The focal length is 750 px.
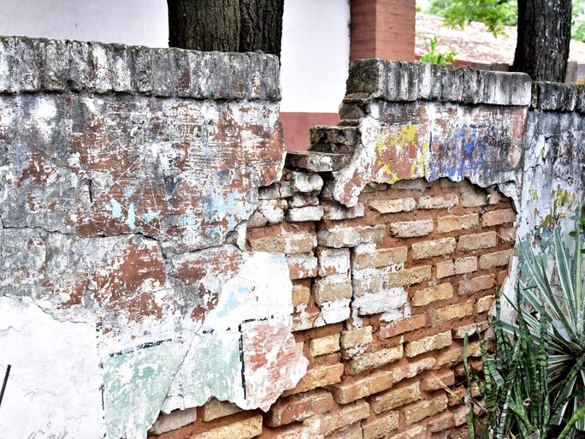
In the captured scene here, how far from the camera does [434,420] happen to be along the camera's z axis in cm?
381

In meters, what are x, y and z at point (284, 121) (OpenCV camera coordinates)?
(-0.07, -0.89, 6.78)

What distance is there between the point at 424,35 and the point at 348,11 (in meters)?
4.93

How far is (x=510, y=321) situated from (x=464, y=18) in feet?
19.9

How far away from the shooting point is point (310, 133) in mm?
3445

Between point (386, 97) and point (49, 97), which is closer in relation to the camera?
point (49, 97)

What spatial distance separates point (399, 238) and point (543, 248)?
1.25m

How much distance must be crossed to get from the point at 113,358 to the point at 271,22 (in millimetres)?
1838

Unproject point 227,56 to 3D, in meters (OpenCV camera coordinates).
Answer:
(-0.24, -0.61, 2.80)

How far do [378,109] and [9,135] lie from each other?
1619mm

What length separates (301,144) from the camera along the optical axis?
6968 mm

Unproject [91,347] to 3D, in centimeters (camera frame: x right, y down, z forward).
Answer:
(-69, 44, 254)

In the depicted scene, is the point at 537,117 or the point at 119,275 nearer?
the point at 119,275

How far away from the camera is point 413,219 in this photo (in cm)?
360

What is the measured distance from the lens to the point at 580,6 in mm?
19029

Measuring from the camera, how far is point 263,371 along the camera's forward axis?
300 cm

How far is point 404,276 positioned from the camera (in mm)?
3566

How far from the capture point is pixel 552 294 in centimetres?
383

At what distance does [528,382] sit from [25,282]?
218cm

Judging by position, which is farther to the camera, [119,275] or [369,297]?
[369,297]

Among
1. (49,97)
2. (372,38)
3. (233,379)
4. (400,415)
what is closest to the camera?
(49,97)

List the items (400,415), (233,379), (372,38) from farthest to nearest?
(372,38) > (400,415) > (233,379)

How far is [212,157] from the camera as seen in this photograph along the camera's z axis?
2804 millimetres
